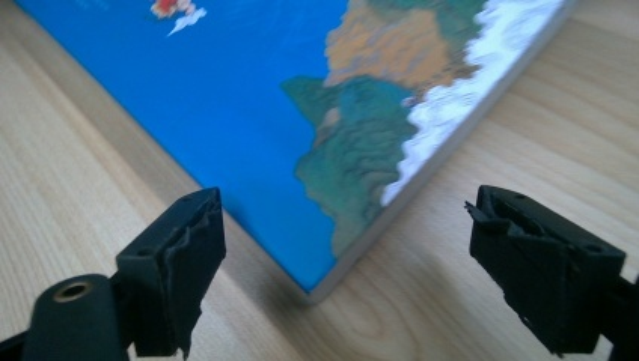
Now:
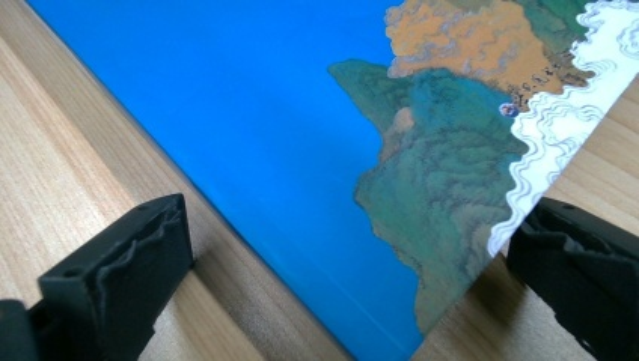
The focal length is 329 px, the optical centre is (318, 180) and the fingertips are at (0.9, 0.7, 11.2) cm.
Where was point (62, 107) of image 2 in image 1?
[98, 127]
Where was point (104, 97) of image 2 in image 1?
[126, 117]
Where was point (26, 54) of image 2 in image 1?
[69, 90]
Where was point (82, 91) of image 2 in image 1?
[110, 113]
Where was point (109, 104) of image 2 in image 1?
[131, 122]
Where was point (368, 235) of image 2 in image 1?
[302, 198]
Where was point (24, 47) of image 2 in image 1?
[68, 84]
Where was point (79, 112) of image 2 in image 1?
[109, 130]
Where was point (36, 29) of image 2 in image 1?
[74, 69]
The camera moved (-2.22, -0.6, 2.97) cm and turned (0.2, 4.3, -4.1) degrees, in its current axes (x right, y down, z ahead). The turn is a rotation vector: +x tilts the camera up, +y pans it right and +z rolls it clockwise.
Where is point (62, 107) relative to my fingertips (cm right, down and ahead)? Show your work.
Same point in image 1: (98, 127)
Lens distortion: small
With the camera's turn undone = (98, 127) rotated by (-0.2, -4.3, 4.1) degrees = (65, 108)
Parallax in x = 65 − 62 = 3 px, too small to triangulate
Depth ≈ 12.0 cm
Right of the camera ≈ -9.5 cm
Down from the camera ≈ -2.7 cm
Offset = (right, down, depth) − fingertips = (-9.5, -2.7, 12.0) − (0.9, 0.7, 11.2) = (-10.4, -3.4, 0.8) cm
Is that point where the fingertips would close? no
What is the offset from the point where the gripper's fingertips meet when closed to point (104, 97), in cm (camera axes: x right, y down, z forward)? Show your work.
Same point in image 1: (126, 117)
Lens distortion: small
With the camera's turn undone = (126, 117) rotated by (-0.2, -4.3, 4.1) degrees = (97, 100)
Parallax in x = 97 − 104 = -7 px, too small to triangulate
Depth ≈ 12.2 cm
Right of the camera = (x − centre x) × depth / focal length = (104 − 318) × 12.2 / 329 = -7.9 cm
Down from the camera = (y − centre y) × depth / focal length = (97 − 180) × 12.2 / 329 = -3.1 cm
Offset = (right, down, depth) − fingertips = (-7.9, -3.1, 12.2) − (0.9, 0.7, 11.2) = (-8.8, -3.8, 1.0) cm
Is that point where the fingertips would close? no
